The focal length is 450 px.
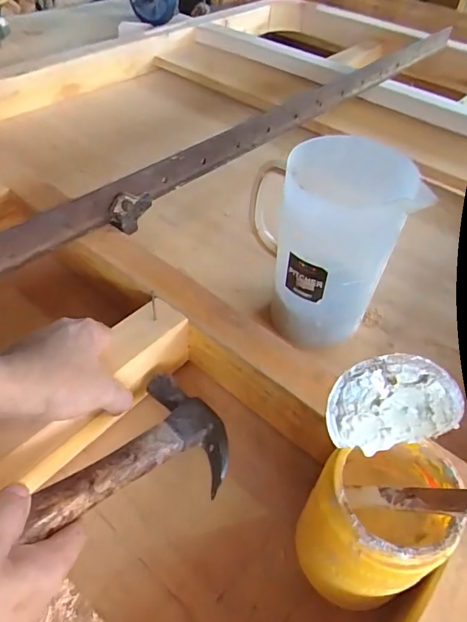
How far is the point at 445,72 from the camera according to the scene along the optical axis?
109.8 cm

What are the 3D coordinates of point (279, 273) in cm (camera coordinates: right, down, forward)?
(5.1, -4.1, 49.6)

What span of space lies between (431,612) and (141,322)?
343 mm

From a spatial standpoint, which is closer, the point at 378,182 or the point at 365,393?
the point at 365,393

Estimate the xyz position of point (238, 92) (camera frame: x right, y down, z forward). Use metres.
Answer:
(0.011, -0.488, 0.999)

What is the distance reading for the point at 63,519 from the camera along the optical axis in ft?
1.061

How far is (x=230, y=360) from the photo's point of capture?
1.527ft

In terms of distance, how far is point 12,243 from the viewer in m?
0.485

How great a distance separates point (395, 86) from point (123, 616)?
997 mm

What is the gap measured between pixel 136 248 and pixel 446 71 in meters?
0.981

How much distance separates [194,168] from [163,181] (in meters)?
0.056

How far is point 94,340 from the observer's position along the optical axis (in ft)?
1.379

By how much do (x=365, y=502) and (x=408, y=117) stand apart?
2.657 feet

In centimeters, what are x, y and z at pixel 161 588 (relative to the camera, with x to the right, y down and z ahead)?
(-6.1, 23.6, 38.0)

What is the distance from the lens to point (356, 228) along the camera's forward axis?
42.8 cm

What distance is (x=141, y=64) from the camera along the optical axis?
1066 millimetres

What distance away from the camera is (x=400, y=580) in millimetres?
288

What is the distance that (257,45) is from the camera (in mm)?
1089

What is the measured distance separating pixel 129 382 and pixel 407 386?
0.871ft

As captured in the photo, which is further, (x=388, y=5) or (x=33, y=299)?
(x=388, y=5)

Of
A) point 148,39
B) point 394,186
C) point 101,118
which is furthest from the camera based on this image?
point 148,39

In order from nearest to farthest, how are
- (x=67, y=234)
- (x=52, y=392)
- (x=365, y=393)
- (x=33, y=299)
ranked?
(x=365, y=393)
(x=52, y=392)
(x=67, y=234)
(x=33, y=299)

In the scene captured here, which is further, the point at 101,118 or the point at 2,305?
the point at 101,118
